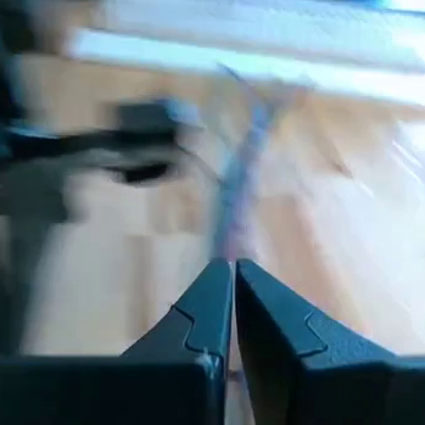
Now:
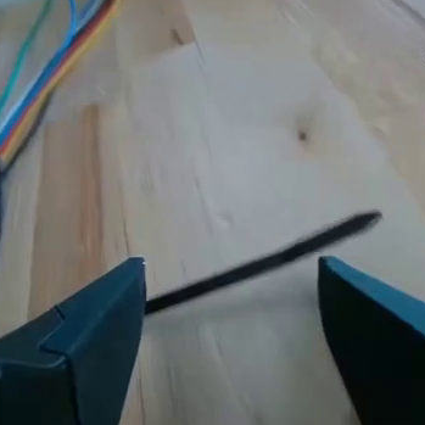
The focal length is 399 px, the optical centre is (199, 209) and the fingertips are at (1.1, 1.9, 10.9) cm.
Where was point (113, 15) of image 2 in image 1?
[285, 132]
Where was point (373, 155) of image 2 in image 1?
out of view
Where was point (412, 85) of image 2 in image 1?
out of view
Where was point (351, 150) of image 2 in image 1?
out of view
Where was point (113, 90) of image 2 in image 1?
[300, 187]
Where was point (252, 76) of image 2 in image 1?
[399, 219]
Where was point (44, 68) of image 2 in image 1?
[236, 150]
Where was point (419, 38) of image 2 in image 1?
out of view
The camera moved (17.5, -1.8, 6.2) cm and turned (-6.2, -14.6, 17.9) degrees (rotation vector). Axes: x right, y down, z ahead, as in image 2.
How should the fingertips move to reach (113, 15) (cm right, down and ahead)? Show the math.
Same point in image 1: (285, 132)
Lens distortion: small
With the camera's turn undone = (285, 132) rotated by (6.2, 14.6, -17.9) degrees = (363, 35)
Shift in x = 363 − 113 = 250 px
Pixels from centre = 363 − 199 = 164 px
Depth = (focal length × move right − pixels from centre × move ahead) / shift = (399 × 17.5 − 164 × 6.2) / 250 = (6982.5 − 1016.8) / 250 = 5965.7 / 250 = 23.9 cm
Right of the camera = (x − centre x) × depth / focal length = (113 − 199) × 23.9 / 399 = -5.2 cm
Down from the camera = (y − centre y) × depth / focal length = (15 − 209) × 23.9 / 399 = -11.6 cm
Offset = (right, down, depth) − fingertips = (-5.2, -11.6, 23.9) − (1.1, 1.9, 10.9) = (-6.3, -13.5, 13.0) cm
Would the fingertips close on that exact spot? no
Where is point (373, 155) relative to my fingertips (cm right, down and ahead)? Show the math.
Same point in image 1: out of view, so can't triangulate
Estimated depth ≈ 13.0 cm
Right of the camera = (x − centre x) × depth / focal length = (373 − 199) × 13.0 / 399 = 5.7 cm
Down from the camera = (y − centre y) × depth / focal length = (155 − 209) × 13.0 / 399 = -1.8 cm
Offset = (right, down, depth) − fingertips = (5.7, -1.8, 13.0) − (1.1, 1.9, 10.9) = (4.6, -3.7, 2.1) cm
Would the fingertips close on that exact spot? no
